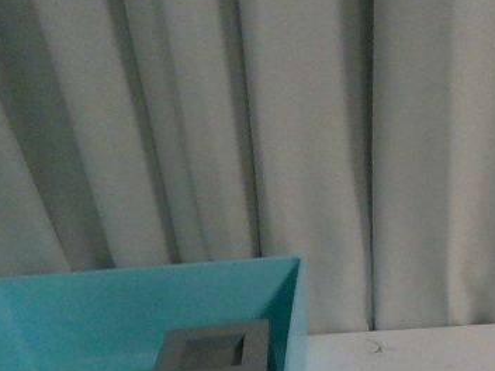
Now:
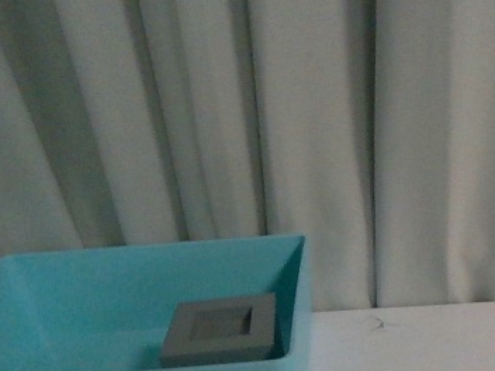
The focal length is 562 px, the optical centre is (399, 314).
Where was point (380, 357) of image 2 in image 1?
out of view
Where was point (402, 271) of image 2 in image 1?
[401, 292]
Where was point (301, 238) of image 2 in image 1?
[296, 260]
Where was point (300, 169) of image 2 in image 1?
[295, 188]
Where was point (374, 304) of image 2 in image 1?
[372, 326]
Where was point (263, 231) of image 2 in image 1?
[256, 248]
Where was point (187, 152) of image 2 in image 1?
[177, 171]
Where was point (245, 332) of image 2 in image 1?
[237, 362]
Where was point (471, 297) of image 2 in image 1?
[472, 319]
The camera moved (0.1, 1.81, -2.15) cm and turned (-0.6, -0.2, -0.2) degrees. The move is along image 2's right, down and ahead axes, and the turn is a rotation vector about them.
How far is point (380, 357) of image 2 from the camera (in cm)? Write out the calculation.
Match in image 1: out of view, so can't triangulate
Estimated depth ≈ 57.3 cm
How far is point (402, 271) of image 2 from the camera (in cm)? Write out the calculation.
Match in image 1: (401, 292)
Lens distortion: small
Corrected for the turn = (401, 292) rotated by (0.6, 0.2, 0.2) degrees = (403, 286)
Shift in y = 286 - 271 = 15 px
Pixels from centre = 286 - 314 = -28 px
Depth = (focal length · move down - pixels from centre · move ahead) / shift = (562 · 1.81 - (-28) · (-2.15)) / 15 = (1017.22 - 60.2) / 15 = 957.02 / 15 = 63.8 cm
